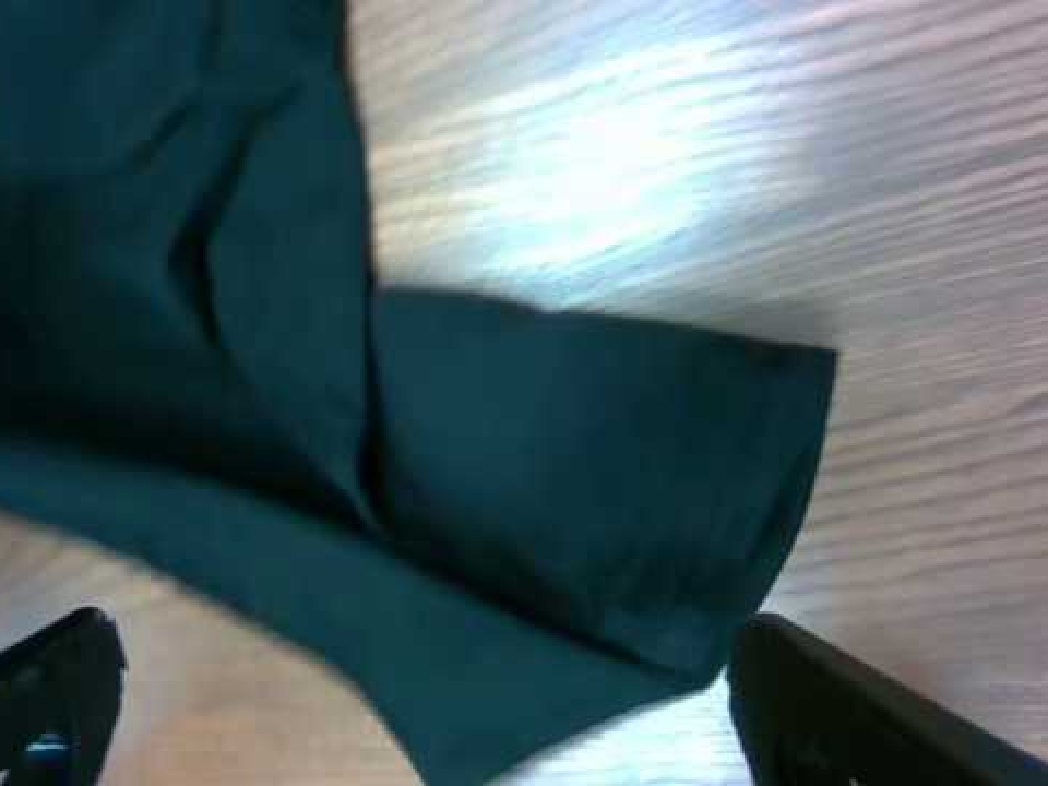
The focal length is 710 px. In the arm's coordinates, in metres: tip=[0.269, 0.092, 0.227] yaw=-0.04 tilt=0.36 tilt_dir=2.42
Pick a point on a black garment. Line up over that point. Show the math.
Black garment: pixel (477, 483)
Going straight down, the gripper lands at: (574, 365)
Gap right in the image ≈ -0.043 m
Gap up in the image ≈ -0.059 m
Image right, in the arm's axes = (cos(yaw), sin(yaw)) = (cos(-0.04), sin(-0.04)) = (0.999, -0.040)
Image up, in the arm's axes = (-sin(yaw), cos(yaw)) = (0.040, 0.999)
Move = gap right × image right + gap up × image up = -0.043 × (0.999, -0.040) + (-0.059) × (0.040, 0.999) = (-0.045, -0.057) m
New position = tip + move = (0.269, 0.092) + (-0.045, -0.057) = (0.224, 0.035) m
Distance to move = √((-0.045)² + (-0.057)²) = 0.073 m
Lined up before moving (within 0.02 m)? 0.073 ≥ 0.02, so no
